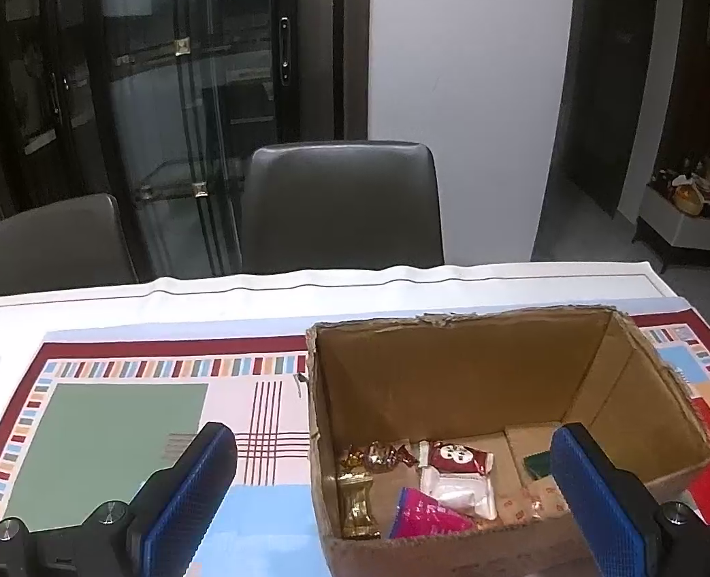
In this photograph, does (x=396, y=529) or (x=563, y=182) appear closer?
(x=396, y=529)

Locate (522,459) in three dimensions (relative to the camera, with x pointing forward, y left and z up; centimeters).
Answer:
(32.0, -14.3, -14.8)

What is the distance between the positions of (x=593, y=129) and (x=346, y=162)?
266.7 cm

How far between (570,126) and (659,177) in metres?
1.27

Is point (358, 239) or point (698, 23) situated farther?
point (698, 23)

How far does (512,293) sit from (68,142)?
1589 mm

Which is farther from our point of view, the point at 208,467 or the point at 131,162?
the point at 131,162

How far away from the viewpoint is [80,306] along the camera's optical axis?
0.55 meters

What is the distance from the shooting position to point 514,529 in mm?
151

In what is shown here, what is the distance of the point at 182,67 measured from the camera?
1.12 meters

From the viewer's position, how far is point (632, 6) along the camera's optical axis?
5.838ft

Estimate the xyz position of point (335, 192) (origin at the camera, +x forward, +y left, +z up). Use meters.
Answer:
(0.779, 0.038, 0.181)

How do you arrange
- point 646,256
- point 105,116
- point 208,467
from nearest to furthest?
point 208,467 < point 105,116 < point 646,256

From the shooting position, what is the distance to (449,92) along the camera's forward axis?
3.558ft

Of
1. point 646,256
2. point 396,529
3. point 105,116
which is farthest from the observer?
point 646,256

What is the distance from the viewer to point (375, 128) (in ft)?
3.78

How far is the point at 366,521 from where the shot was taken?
0.28 meters

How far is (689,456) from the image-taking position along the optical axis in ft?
0.60

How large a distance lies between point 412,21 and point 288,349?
3.164ft

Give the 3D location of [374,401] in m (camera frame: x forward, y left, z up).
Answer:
(0.305, -0.014, -0.084)

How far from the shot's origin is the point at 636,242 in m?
2.13

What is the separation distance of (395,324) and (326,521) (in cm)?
13.6

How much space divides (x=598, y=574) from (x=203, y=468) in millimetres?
320
